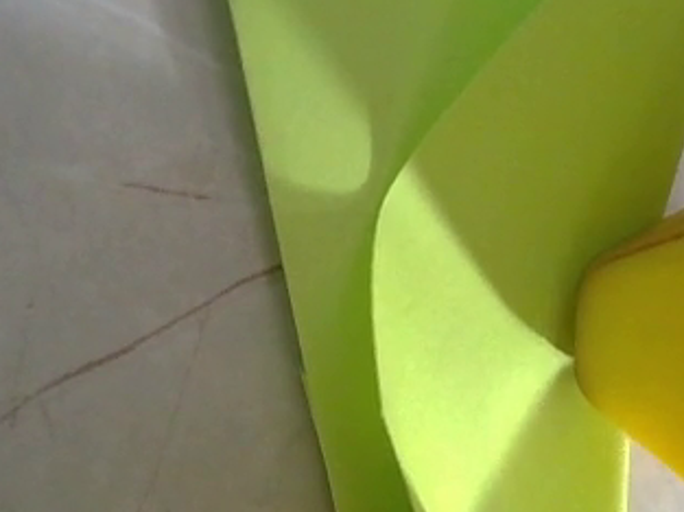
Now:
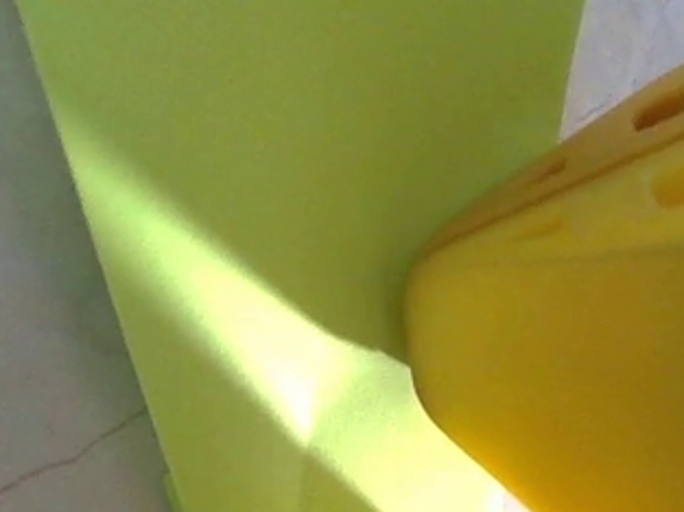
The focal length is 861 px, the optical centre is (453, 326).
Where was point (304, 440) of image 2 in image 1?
moved
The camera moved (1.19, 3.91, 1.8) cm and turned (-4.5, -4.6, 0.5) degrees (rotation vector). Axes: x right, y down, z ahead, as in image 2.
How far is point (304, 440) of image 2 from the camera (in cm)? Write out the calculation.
In image 1: it moved, so can't triangulate
Depth ~ 7.5 cm
